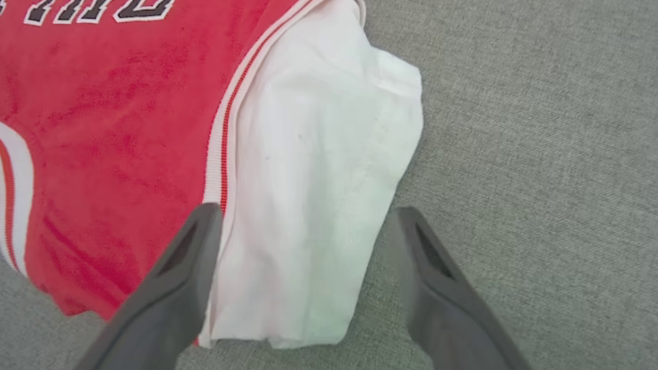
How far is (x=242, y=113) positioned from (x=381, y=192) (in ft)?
0.191

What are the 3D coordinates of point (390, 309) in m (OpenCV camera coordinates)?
(0.022, 0.045, 0.165)

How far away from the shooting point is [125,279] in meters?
0.170

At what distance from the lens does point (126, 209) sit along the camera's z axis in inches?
7.04

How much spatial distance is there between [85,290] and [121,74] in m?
0.100

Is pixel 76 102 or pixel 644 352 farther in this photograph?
pixel 76 102

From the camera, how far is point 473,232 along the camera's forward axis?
6.57 inches

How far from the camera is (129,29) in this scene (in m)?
0.208

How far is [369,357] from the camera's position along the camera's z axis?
16.3cm

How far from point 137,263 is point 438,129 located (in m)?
0.131

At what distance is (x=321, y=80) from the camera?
0.153 metres

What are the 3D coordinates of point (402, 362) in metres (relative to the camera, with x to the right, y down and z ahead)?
(0.025, 0.062, 0.162)

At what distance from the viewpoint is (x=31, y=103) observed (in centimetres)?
20.1

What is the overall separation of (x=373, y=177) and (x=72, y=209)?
0.416ft

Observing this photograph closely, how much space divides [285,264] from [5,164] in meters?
0.144

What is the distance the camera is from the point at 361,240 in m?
0.157

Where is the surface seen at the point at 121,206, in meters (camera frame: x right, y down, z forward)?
(-0.088, 0.009, 0.179)

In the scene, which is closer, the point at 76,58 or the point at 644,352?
the point at 644,352

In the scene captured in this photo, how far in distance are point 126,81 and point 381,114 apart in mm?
125

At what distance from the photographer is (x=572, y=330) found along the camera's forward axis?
157 mm
